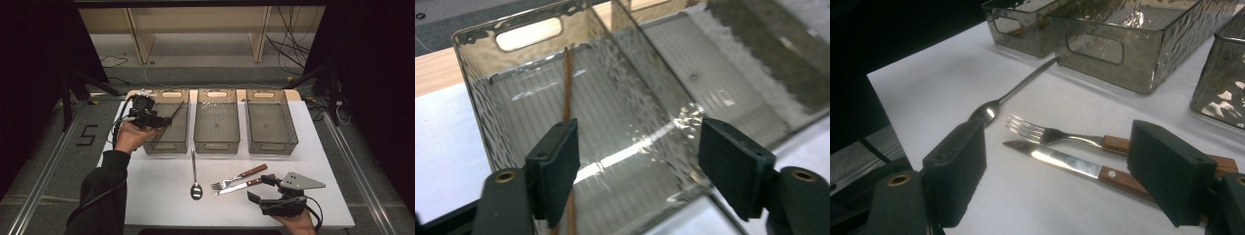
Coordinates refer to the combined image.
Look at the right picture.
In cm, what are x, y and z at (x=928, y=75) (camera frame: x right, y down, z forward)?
(-20.4, -8.0, 39.8)

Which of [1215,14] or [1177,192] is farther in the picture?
[1215,14]

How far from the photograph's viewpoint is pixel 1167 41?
0.686ft

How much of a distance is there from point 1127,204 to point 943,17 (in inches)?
50.72

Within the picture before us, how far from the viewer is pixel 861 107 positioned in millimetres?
1189

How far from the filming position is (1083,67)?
0.288 metres

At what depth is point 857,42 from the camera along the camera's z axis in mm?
1035

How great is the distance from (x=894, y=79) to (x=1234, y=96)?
1.669 ft

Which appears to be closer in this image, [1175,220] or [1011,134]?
[1175,220]

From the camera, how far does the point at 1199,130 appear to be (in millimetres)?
197

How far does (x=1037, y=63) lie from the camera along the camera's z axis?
0.351m

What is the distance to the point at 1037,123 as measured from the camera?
0.811ft

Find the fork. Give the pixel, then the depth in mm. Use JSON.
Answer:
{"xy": [1050, 133], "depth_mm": 228}

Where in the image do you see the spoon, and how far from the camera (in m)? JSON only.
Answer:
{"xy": [999, 105], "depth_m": 0.283}

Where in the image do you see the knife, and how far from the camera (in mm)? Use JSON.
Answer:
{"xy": [1065, 163], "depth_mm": 198}

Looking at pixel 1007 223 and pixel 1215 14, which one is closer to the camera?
pixel 1007 223

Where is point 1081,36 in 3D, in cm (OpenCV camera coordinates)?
(5.5, -9.8, 25.9)

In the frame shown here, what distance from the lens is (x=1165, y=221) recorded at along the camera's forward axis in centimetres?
14.9
